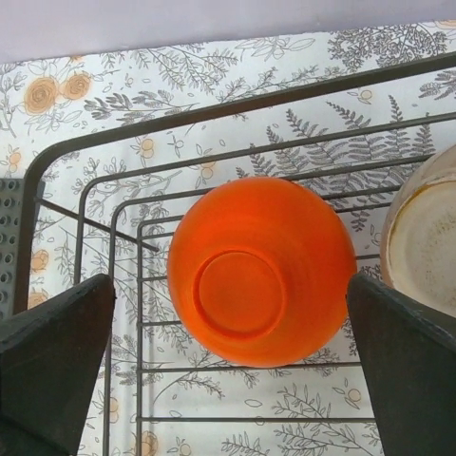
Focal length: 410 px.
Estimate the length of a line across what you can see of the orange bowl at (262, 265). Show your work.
Physical size ≈ 10.1 cm
Edge pixels: (240, 364), (279, 180)
Apparent size = √((279 - 240)² + (364 - 180)²) = 188 px
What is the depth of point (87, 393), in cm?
12.4
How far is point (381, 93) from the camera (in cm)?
29.1
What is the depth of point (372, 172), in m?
0.279
